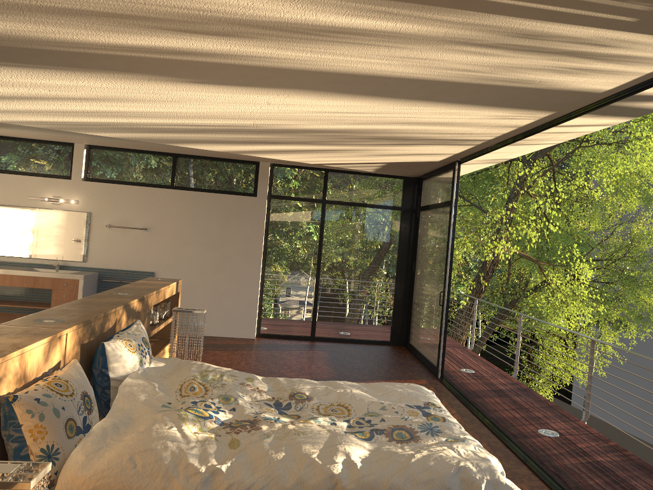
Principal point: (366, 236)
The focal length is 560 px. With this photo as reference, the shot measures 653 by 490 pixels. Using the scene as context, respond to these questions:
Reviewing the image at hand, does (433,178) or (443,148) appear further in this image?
(433,178)

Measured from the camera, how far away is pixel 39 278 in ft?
22.9

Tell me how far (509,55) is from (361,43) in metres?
0.68

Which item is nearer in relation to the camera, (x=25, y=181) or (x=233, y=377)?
(x=233, y=377)

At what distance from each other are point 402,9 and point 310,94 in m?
1.10

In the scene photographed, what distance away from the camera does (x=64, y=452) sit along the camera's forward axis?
2.15 m

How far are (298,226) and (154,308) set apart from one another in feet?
11.6

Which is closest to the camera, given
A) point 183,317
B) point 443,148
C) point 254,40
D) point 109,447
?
point 254,40

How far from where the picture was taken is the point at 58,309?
10.4 ft

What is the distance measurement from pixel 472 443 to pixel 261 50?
1.99 m

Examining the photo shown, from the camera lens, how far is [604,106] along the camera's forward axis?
3712 millimetres

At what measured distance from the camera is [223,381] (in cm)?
309

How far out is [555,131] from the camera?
15.5 ft

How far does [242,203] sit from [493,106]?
5092mm

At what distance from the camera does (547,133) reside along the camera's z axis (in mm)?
4795

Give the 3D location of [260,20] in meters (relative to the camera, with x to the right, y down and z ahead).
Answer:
(-0.33, -0.68, 1.78)

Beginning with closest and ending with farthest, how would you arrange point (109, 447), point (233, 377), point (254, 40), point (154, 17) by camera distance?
point (154, 17), point (254, 40), point (109, 447), point (233, 377)

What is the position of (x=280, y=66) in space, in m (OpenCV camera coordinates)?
(-0.34, -0.69, 2.29)

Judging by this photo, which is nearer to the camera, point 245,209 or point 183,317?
point 183,317

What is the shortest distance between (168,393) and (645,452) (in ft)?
129

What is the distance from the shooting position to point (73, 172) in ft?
24.8

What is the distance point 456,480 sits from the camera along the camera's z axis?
2276mm

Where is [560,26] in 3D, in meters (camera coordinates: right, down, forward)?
(0.71, -0.76, 2.04)
